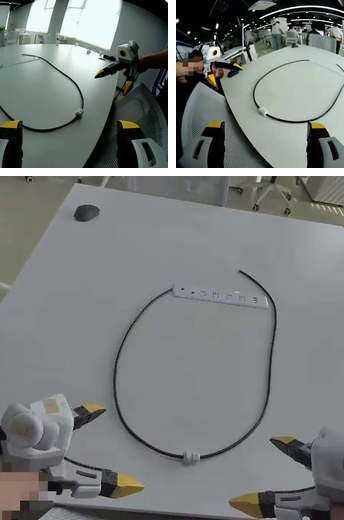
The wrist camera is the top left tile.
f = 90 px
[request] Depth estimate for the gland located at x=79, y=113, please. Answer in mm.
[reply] 270 millimeters
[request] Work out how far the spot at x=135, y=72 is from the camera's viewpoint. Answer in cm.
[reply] 28.5 centimeters
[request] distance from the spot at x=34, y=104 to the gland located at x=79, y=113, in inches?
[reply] 5.8 inches
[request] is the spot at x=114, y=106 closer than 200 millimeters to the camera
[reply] no
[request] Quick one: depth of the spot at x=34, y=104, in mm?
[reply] 250 millimeters
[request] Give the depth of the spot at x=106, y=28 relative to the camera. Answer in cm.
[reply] 221.9 centimeters
